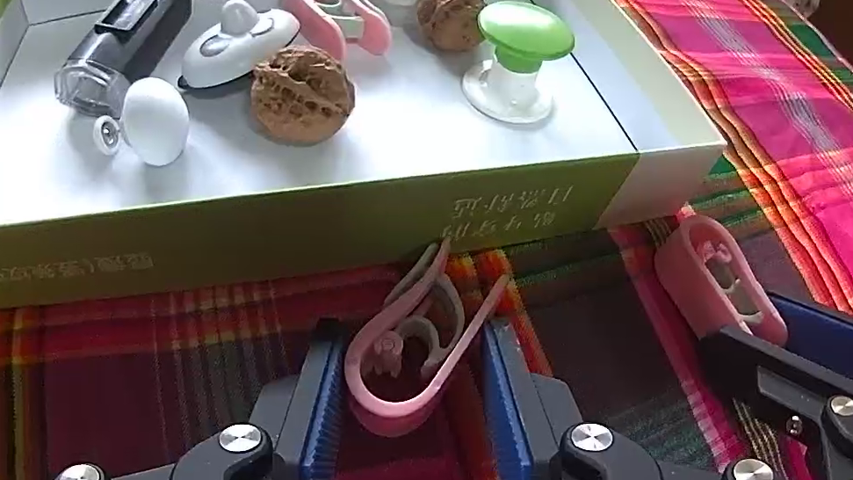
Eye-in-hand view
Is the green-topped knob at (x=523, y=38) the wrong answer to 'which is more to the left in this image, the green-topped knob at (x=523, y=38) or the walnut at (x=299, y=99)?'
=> yes
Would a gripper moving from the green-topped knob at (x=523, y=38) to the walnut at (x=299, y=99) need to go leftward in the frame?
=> yes
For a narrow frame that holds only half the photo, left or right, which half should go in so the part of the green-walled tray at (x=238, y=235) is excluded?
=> right
